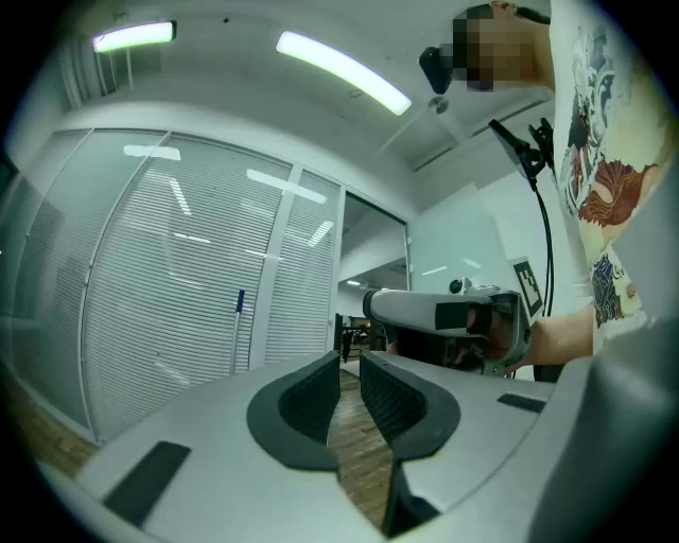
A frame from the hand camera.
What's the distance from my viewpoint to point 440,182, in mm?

1969 mm

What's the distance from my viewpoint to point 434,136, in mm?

1835 mm

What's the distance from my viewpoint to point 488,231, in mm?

1031 mm

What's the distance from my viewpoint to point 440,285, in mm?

1367 mm

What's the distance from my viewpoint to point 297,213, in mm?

1164 mm

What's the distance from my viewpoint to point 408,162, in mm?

2396 mm

